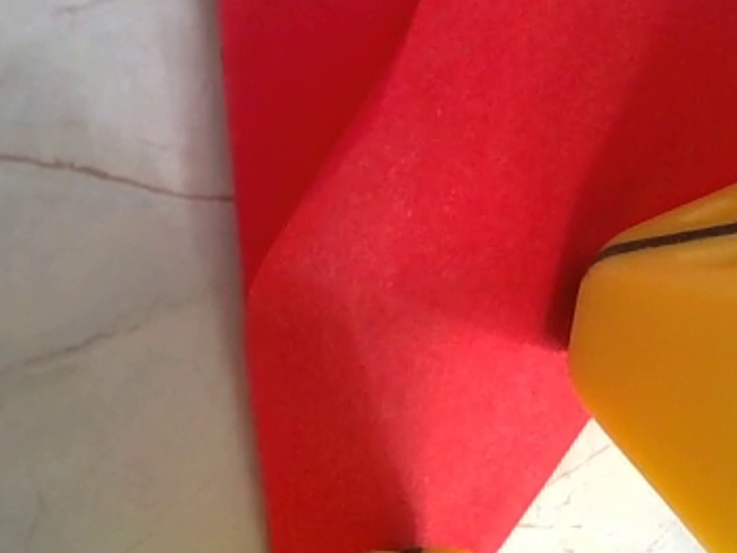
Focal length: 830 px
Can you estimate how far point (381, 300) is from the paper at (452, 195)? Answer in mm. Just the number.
11
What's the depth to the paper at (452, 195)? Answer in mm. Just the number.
72
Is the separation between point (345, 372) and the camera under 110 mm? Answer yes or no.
yes
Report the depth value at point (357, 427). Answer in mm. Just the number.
78
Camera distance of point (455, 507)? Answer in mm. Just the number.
92
